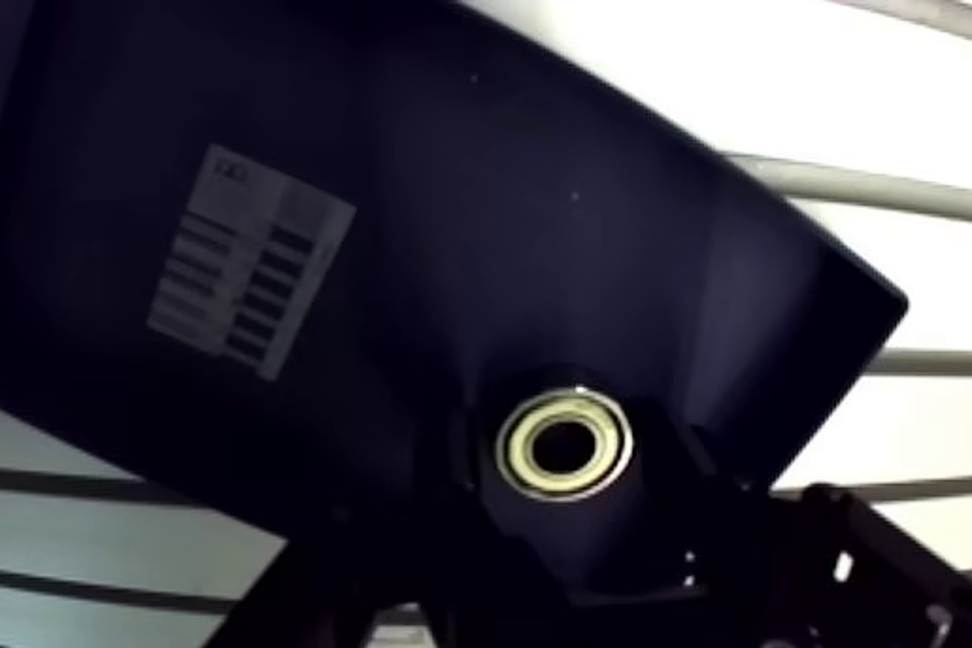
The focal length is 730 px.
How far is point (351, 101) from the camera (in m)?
0.146
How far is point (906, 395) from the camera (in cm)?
18.8
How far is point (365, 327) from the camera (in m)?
0.171
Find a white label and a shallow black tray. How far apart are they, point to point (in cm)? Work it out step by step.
White label: pixel (248, 261), depth ~ 16.2 cm
Shallow black tray: pixel (74, 169), depth ~ 15.0 cm
Offset across the image ~ 4.7 cm
Depth offset = 16.2 - 15.0 = 1.2 cm
Straight-line distance = sqrt(offset across the image**2 + depth offset**2) = sqrt(4.7**2 + 1.2**2) = 4.9 cm
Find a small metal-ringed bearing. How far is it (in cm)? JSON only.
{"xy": [565, 444], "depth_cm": 18.1}
